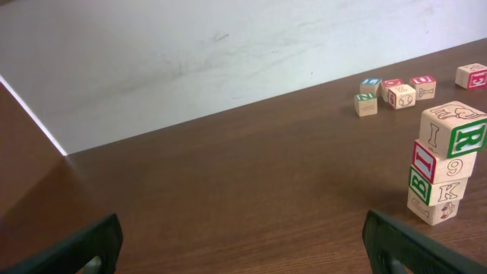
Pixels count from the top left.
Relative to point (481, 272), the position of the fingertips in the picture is higher.
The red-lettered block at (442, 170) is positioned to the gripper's right.
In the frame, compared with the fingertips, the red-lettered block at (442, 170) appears higher.
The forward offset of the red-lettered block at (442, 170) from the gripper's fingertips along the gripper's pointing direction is 9.9 cm.
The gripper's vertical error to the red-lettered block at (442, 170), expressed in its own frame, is 4.1 cm down.
